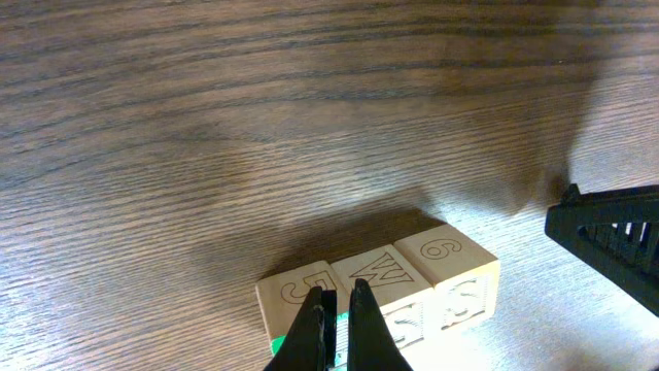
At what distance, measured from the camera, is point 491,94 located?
13.8 cm

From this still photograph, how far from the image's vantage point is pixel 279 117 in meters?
0.111

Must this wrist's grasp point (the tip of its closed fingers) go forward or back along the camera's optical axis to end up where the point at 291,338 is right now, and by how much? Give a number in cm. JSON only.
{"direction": "back", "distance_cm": 3.1}

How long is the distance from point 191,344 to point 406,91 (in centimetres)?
12.8

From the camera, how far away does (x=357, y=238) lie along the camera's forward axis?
0.140 metres

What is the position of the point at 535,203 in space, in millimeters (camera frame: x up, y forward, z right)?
(-9, 173, 107)

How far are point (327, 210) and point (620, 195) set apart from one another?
0.136m

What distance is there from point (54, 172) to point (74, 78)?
2.7cm

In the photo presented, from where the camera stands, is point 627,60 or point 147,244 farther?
point 627,60

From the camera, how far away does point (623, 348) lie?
28.4 centimetres

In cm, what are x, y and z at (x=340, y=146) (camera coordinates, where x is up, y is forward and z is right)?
(1.4, 12.3, 0.4)

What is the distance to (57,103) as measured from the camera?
0.292ft

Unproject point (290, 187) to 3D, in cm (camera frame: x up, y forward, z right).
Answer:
(0.0, 12.1, -1.4)

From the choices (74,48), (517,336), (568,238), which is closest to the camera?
(74,48)

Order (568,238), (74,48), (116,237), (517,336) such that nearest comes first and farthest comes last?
(74,48), (116,237), (568,238), (517,336)

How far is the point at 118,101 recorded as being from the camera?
9.4cm

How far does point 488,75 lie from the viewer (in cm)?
13.4

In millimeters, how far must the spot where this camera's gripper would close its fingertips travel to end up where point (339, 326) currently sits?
21

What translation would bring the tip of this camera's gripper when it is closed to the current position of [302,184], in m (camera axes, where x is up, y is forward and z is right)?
(0.034, 0.027, -0.009)

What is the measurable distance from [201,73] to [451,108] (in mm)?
93

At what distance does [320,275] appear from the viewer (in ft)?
0.421

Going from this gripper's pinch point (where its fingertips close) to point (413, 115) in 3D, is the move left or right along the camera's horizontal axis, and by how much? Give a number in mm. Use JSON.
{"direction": "right", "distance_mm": 33}

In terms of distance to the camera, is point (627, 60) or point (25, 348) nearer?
point (25, 348)

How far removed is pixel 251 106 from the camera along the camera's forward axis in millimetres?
107

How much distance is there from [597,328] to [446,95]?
246 mm

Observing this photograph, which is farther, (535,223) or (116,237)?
(535,223)

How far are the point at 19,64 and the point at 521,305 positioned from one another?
25.2 cm
